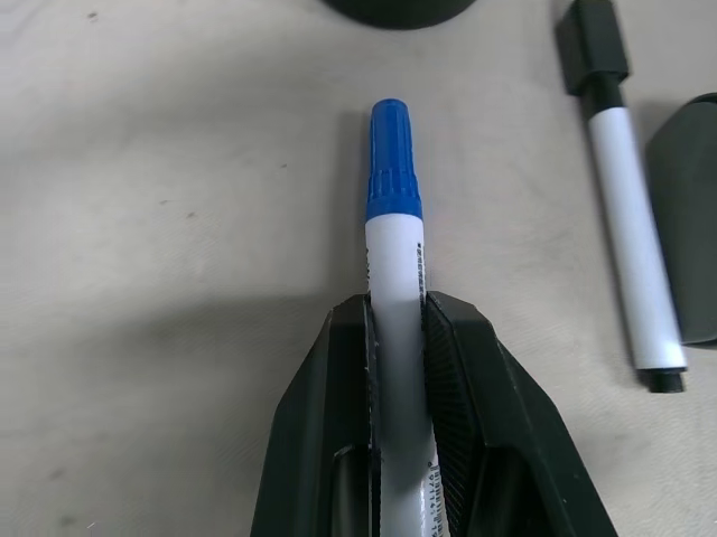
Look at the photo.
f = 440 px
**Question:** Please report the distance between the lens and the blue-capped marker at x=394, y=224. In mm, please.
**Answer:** 94 millimetres

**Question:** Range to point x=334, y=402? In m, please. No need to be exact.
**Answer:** 0.06 metres

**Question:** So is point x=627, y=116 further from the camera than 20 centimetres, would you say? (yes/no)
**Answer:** no

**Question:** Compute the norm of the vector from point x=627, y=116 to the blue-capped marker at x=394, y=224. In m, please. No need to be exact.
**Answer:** 0.07 metres

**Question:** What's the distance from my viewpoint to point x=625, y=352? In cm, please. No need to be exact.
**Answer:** 11 centimetres

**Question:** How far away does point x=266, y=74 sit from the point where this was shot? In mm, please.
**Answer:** 119 millimetres

